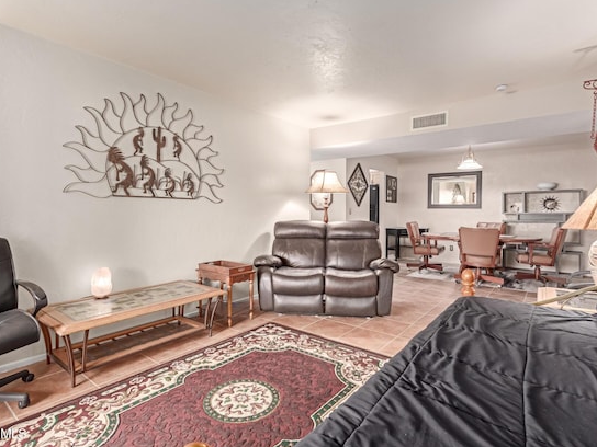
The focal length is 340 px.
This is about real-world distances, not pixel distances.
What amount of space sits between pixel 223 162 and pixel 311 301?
1.87m

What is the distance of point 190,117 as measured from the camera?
3537mm

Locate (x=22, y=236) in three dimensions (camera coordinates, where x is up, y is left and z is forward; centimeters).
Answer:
(-9, 203, 248)

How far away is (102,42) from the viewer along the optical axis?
2598 mm

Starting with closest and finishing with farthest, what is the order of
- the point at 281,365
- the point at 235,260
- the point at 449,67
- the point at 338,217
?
the point at 281,365
the point at 449,67
the point at 235,260
the point at 338,217

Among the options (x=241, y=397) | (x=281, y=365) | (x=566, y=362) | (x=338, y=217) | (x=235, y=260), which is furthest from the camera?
(x=338, y=217)

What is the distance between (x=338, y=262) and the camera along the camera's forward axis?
3.95m

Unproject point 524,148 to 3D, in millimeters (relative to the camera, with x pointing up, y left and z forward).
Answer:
(1498, -4487, 6666)

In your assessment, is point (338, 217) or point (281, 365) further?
point (338, 217)

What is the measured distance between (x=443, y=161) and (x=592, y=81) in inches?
177

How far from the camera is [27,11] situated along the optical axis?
2.20 meters

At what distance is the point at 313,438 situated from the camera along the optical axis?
75cm

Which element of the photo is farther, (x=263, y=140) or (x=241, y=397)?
(x=263, y=140)

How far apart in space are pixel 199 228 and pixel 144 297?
3.49 ft

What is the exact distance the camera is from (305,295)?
354 cm

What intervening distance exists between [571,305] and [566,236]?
18.2 feet

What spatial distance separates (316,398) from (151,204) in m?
2.31

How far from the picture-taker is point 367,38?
8.13 ft

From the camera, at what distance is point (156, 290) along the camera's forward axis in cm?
299

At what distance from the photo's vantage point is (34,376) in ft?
7.57

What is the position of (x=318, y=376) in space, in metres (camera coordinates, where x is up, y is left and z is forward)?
(-1.03, -0.14, 2.27)

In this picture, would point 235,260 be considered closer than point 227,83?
No

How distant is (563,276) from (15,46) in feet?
25.3
